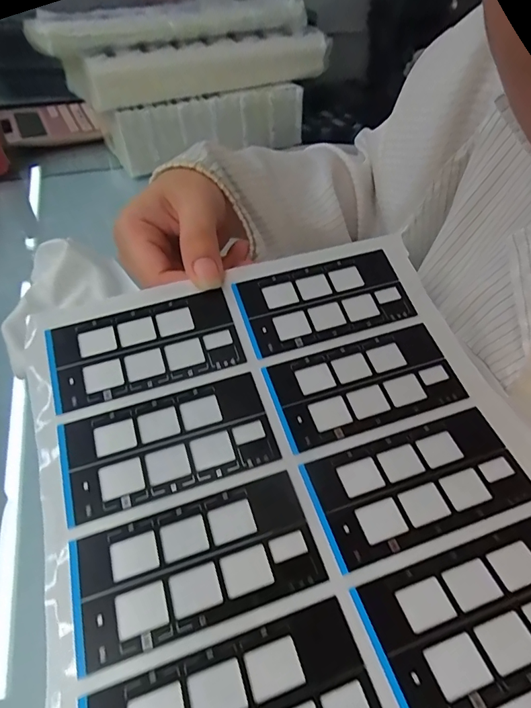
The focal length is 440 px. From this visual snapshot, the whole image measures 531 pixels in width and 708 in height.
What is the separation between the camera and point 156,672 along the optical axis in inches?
5.77

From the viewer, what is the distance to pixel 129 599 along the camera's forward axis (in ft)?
0.527

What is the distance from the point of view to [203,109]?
1.567 feet

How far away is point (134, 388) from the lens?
0.208 m

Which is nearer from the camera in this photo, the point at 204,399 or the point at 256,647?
the point at 256,647

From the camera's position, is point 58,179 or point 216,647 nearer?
point 216,647

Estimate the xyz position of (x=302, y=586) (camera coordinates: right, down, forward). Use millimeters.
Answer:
(14, 86, 162)

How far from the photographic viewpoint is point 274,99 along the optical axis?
0.504m

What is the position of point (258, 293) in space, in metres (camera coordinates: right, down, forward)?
(-0.004, -0.032, 0.234)

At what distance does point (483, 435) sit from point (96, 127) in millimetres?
541

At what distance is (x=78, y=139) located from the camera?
549 mm

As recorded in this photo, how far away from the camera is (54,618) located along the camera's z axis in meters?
0.157

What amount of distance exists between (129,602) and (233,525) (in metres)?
0.045

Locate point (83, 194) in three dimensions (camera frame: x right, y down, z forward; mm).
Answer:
(-217, -190, 528)

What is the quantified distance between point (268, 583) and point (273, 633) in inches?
0.63

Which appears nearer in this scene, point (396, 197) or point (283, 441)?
point (283, 441)

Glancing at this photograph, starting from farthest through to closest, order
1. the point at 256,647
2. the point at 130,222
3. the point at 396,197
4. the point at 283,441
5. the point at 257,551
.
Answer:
the point at 396,197, the point at 130,222, the point at 283,441, the point at 257,551, the point at 256,647

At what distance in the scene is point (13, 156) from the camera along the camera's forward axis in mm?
499

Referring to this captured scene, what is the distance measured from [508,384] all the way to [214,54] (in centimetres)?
52.2

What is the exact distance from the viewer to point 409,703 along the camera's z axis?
0.137 meters

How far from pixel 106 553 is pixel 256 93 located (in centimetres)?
48.9

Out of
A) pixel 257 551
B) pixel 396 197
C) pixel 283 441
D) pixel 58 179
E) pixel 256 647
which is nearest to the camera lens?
pixel 256 647

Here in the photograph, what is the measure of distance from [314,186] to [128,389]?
0.732 ft
